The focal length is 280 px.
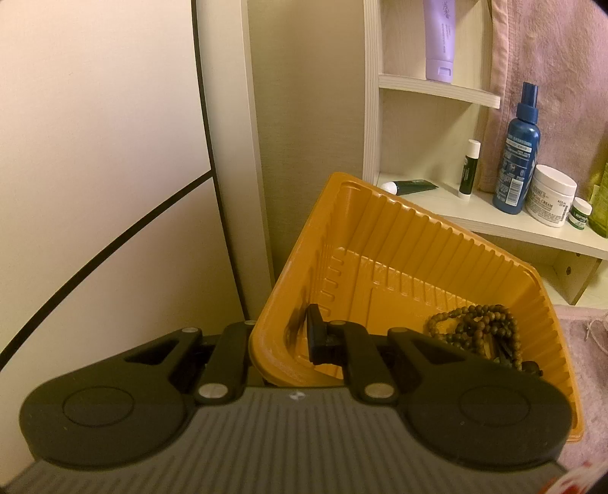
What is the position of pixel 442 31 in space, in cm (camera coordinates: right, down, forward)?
(13.9, -19.9, 18.7)

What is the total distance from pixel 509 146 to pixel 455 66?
0.364ft

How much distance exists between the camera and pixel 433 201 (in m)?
0.291

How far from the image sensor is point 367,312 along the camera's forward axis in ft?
0.695

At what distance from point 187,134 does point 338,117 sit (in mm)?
191

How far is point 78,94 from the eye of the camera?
16.2 centimetres

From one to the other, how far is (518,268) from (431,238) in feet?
0.368

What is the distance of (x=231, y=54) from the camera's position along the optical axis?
0.283 meters

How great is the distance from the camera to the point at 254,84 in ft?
1.102

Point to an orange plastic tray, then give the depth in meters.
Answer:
[399,236], 0.247 meters

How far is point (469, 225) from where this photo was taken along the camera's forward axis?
25.7 centimetres

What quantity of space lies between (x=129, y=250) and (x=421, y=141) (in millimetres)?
362

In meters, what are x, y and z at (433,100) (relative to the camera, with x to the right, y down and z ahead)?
(0.163, -0.168, 0.280)

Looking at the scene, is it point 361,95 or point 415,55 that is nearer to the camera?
point 415,55

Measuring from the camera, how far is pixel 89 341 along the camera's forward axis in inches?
8.38

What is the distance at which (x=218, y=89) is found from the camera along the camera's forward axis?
12.34 inches

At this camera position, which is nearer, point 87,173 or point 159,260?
point 87,173

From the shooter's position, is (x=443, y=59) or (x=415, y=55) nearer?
(x=443, y=59)

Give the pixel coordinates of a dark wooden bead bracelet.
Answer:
(483, 327)
